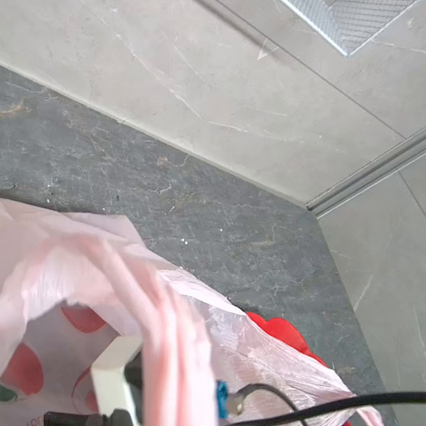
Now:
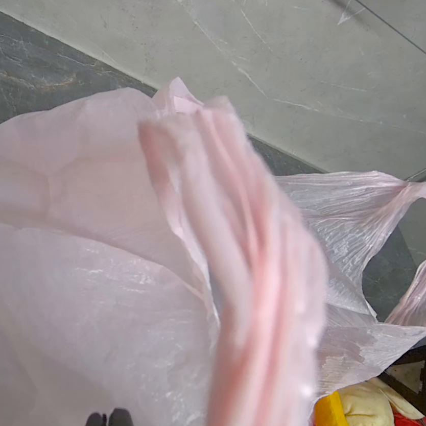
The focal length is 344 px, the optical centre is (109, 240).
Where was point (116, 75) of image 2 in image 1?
[63, 101]
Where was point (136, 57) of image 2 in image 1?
[81, 84]
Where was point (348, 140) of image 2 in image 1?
[275, 157]
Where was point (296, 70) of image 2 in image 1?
[226, 97]
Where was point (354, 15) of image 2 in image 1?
[270, 52]
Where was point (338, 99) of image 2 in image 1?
[264, 122]
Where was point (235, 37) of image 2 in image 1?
[170, 68]
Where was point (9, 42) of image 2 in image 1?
out of view
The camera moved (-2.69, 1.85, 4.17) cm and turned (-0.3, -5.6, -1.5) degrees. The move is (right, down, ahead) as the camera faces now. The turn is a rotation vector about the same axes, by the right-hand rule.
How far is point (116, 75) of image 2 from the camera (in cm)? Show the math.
Same point in image 1: (63, 101)
Lens distortion: small, but non-square pixels can throw off triangulation
Depth by eye ≈ 53.8 cm
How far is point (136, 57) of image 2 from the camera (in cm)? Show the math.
Same point in image 1: (81, 84)
Lens distortion: small, but non-square pixels can throw off triangulation
Depth by eye ≈ 56.1 cm
